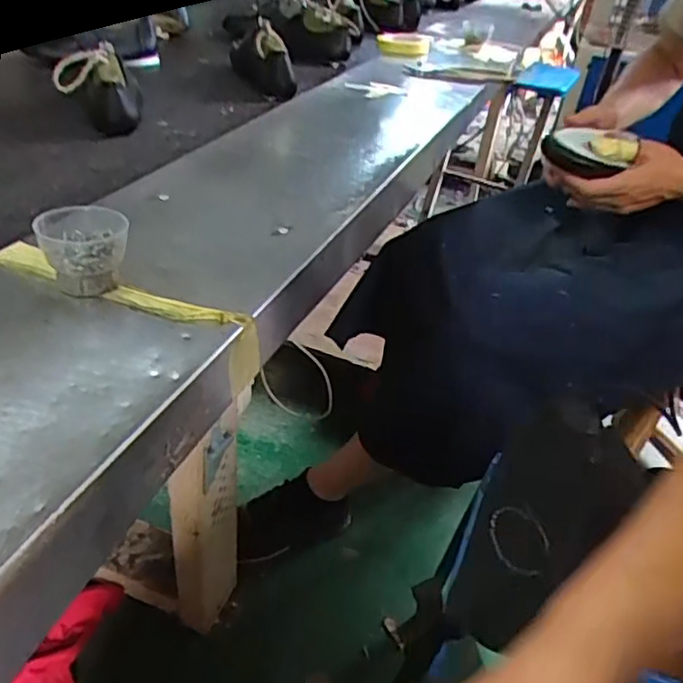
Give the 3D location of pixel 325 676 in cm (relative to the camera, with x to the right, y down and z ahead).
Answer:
(-2.3, 49.9, 96.1)

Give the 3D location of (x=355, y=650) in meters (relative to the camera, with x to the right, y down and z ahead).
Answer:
(0.021, 0.474, 0.990)

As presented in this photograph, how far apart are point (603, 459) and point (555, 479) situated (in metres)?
0.052

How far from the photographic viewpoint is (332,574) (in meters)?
1.095

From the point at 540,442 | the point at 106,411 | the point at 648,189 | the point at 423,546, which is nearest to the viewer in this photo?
the point at 106,411

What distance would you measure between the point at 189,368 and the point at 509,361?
22.45 inches

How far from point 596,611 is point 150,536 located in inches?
34.16

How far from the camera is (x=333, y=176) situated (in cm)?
73.4

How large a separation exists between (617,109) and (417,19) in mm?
863

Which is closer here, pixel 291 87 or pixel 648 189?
pixel 648 189

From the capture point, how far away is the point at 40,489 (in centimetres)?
33.8

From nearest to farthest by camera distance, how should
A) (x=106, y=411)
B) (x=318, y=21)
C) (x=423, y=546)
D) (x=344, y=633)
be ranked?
(x=106, y=411)
(x=344, y=633)
(x=423, y=546)
(x=318, y=21)

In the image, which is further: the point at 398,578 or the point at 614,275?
the point at 398,578

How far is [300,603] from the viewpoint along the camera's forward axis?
1046mm

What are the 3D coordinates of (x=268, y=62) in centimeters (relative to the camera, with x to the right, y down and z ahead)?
(-12.0, -45.6, 105.6)

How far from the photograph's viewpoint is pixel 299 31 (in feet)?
4.564

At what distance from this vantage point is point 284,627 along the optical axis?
3.285 ft

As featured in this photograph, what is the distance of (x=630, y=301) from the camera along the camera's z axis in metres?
0.837

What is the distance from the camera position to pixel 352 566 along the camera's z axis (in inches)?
43.72

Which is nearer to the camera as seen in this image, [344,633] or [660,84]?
[344,633]

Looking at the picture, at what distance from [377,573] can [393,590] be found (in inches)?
1.63

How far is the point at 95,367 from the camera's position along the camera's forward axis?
41.8 cm

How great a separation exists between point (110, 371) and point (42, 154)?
19.54 inches
